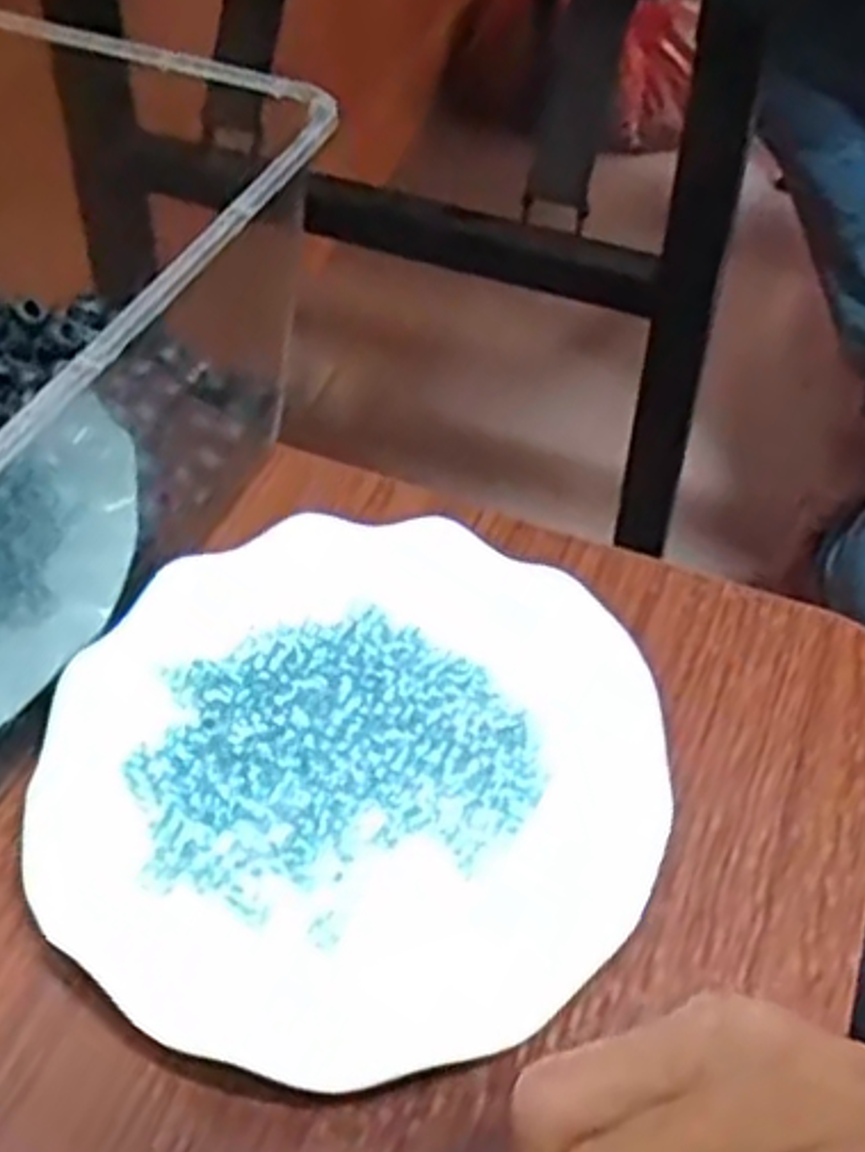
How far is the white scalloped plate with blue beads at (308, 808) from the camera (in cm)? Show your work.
Edges: (23, 804), (675, 804)
True size ≈ 19.9 cm
Apparent size = 675 − 23 = 652 px
Focal length ≈ 1280 px
Depth = focal length × true size ÷ apparent size = 1280 × 19.9 ÷ 652 = 39.1 cm
